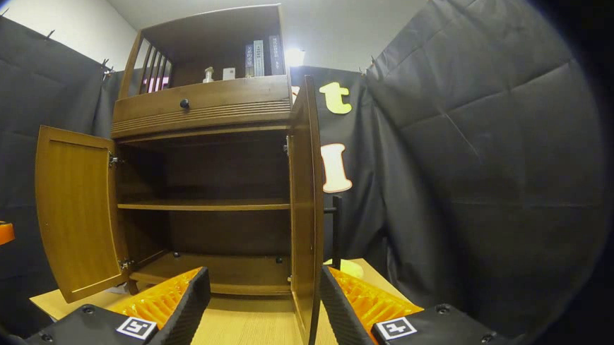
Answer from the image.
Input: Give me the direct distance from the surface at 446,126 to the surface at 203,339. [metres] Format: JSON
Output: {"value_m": 1.126}
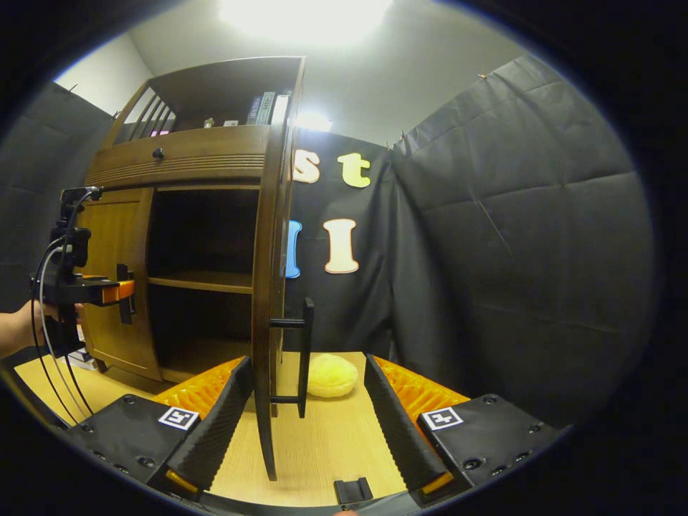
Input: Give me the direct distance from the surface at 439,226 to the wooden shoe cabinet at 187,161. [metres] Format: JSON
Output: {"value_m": 0.883}
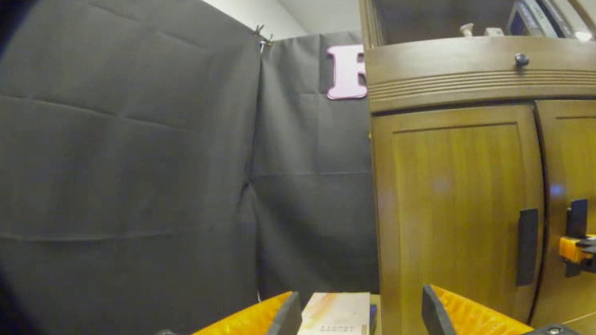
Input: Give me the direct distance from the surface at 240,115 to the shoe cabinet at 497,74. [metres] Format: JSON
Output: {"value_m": 0.278}
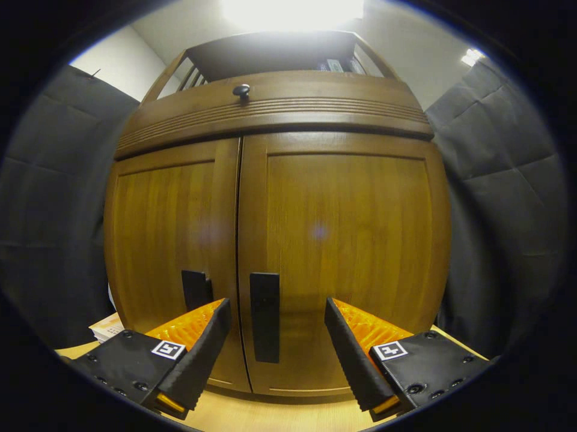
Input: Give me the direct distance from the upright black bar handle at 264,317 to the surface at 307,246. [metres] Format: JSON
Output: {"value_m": 0.107}
